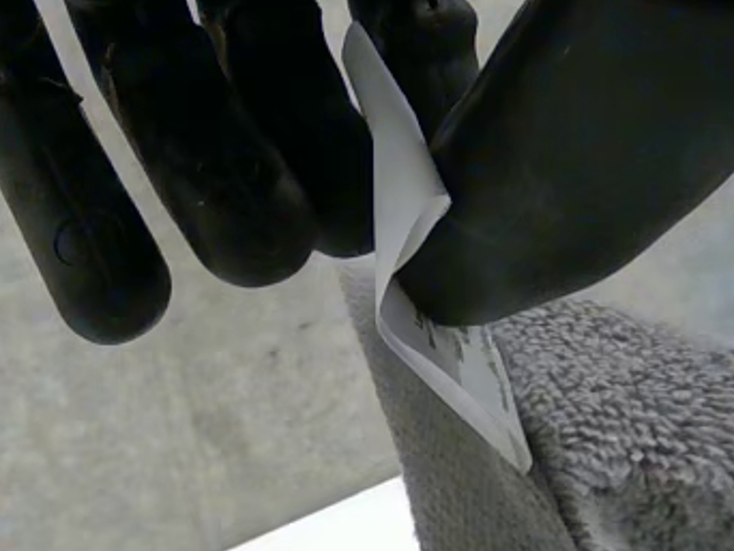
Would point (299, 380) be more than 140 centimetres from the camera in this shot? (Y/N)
N.
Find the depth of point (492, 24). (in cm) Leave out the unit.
92.2
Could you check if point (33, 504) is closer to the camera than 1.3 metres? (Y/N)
Y.
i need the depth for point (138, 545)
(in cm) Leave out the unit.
68.1
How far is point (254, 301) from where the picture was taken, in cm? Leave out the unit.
75.1
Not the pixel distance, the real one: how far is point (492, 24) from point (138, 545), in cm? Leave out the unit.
63.7
